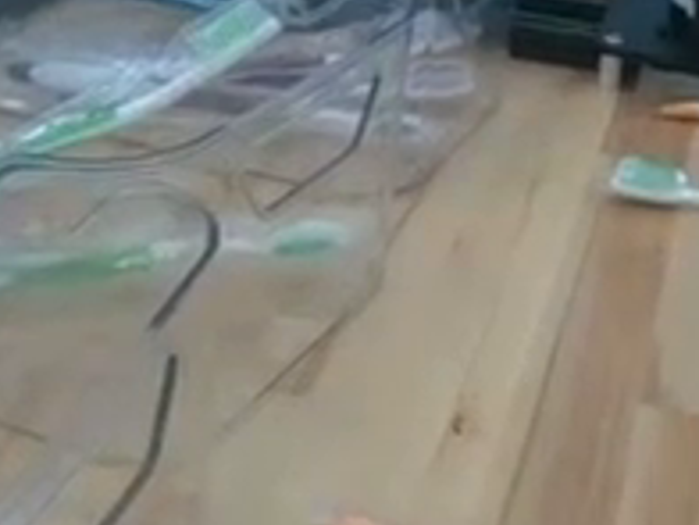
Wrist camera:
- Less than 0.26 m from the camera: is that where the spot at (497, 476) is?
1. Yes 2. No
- 2
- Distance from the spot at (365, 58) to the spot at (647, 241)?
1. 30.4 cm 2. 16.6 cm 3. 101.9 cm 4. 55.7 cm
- 2
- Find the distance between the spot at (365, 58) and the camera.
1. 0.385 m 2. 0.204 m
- 1
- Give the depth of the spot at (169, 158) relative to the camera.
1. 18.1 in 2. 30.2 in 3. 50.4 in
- 1
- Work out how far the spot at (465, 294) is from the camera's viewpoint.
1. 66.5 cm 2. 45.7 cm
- 2
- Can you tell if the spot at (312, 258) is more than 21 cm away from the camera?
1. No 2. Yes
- 2
